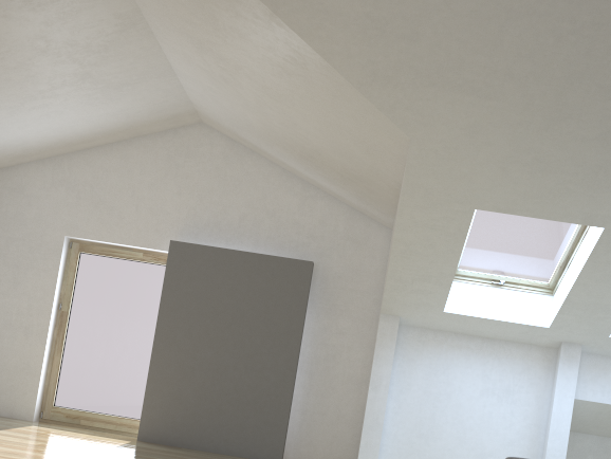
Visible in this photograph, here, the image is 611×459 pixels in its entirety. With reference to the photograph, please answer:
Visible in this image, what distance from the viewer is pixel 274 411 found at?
33.1 feet

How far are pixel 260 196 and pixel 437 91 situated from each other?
4.52m

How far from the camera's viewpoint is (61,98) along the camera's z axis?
947 centimetres

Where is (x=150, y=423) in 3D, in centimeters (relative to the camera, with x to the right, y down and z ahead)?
(-170, 212, 1013)

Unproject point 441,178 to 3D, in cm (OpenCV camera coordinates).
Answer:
(106, -39, 741)

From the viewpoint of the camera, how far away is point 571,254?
341 inches

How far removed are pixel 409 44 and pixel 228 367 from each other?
499 centimetres

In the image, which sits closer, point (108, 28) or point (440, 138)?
point (440, 138)

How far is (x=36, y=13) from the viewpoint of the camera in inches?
302

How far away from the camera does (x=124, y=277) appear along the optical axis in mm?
10980

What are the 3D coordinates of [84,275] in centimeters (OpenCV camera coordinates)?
(-258, 54, 1101)

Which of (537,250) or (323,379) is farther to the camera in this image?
(323,379)

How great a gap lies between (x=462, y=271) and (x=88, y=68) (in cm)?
403

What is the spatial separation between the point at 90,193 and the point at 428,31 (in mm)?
5886

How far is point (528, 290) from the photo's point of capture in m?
9.25

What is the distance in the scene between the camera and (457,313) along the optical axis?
9.25m

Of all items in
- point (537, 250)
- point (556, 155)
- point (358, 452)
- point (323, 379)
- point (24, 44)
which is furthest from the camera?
point (323, 379)

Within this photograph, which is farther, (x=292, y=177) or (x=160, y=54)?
(x=292, y=177)

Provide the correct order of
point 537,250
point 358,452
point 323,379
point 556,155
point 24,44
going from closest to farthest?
point 556,155
point 24,44
point 537,250
point 358,452
point 323,379

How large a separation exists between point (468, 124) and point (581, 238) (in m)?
2.15

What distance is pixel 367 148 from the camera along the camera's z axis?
26.3 feet

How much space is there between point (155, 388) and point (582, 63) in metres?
5.99

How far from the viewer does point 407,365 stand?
957 centimetres
